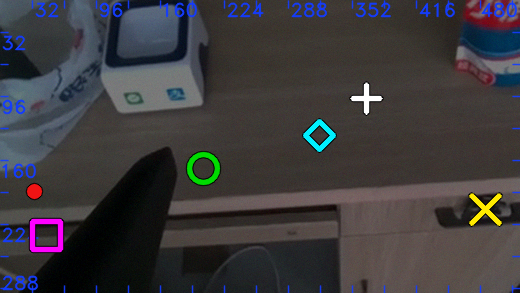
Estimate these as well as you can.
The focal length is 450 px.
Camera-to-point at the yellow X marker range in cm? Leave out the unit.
44.8

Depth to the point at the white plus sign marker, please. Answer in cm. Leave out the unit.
48.0

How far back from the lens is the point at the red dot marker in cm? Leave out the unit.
47.0

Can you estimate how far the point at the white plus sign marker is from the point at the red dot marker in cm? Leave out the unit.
35.5

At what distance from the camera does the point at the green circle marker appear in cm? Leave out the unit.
45.8

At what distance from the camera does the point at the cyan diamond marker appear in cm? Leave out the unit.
46.1

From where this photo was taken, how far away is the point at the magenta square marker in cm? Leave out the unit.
54.6

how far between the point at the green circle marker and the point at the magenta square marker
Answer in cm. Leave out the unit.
22.7

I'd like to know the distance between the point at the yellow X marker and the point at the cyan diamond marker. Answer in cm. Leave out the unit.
19.6

